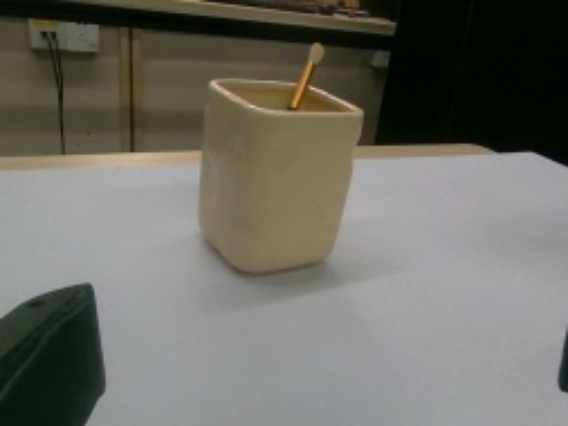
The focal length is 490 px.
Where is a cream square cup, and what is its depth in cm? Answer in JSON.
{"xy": [277, 171], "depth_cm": 28.2}
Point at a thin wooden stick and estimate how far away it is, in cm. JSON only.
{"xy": [306, 75], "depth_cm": 33.8}
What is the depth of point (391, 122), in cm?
152.5
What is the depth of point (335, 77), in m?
1.786
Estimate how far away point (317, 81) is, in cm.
175.5
